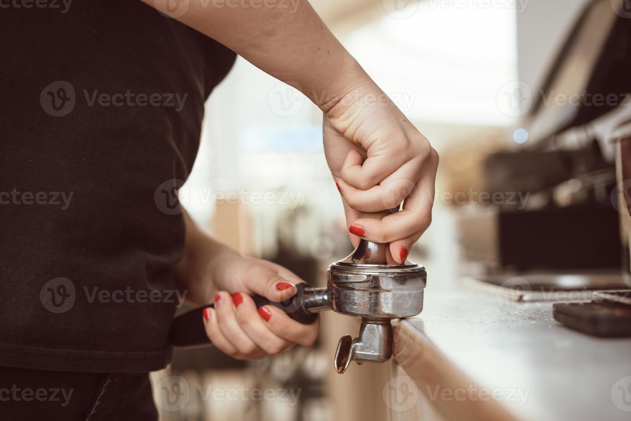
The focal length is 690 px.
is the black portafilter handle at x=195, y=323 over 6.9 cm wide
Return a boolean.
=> false
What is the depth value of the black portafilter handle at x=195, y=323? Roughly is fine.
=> approximately 53 cm
